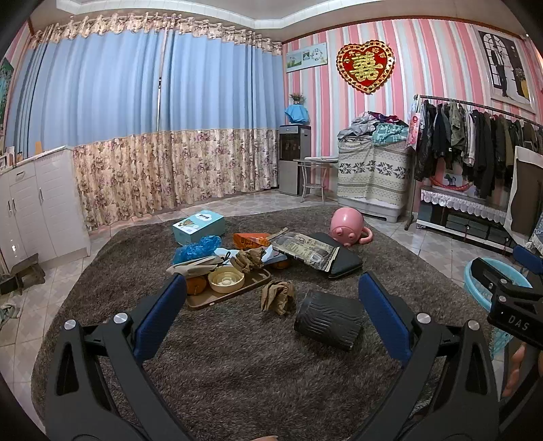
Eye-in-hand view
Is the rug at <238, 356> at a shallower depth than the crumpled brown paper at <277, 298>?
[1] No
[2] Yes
2
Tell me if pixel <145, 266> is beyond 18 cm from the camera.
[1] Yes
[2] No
1
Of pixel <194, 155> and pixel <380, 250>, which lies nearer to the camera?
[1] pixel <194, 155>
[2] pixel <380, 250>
2
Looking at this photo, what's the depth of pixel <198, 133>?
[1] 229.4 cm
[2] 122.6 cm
1
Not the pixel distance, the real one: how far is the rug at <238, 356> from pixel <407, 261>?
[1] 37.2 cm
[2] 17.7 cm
1
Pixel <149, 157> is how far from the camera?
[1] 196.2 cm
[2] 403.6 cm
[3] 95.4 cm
1
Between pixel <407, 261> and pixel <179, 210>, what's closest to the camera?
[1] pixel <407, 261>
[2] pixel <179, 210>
1
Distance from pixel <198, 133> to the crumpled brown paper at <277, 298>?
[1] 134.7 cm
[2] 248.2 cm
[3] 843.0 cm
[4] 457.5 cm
2
